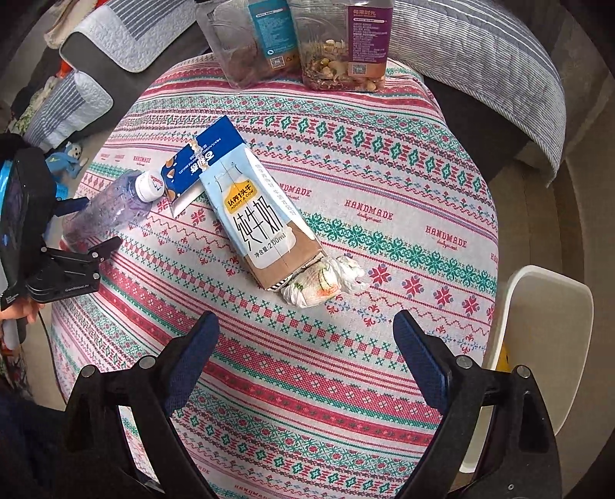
the light blue milk carton depth from viewpoint	0.164 m
width of the crumpled tissue in scene	0.026 m
the crumpled tissue longest dimension	0.061 m
distance from camera to the crumpled tissue	0.150 m
